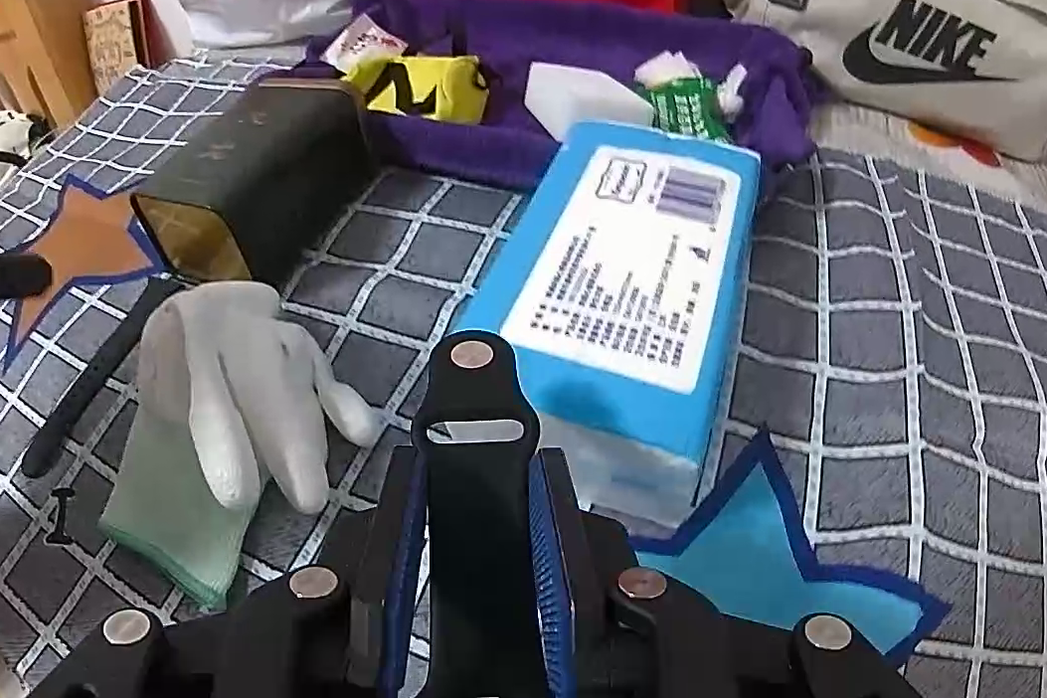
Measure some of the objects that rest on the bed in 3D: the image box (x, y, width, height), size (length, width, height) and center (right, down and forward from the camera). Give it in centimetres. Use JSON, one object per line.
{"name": "white rubber glove", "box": [140, 281, 242, 233], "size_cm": [8.1, 6.5, 6.4], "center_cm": [-9.7, 2.2, 21.1]}

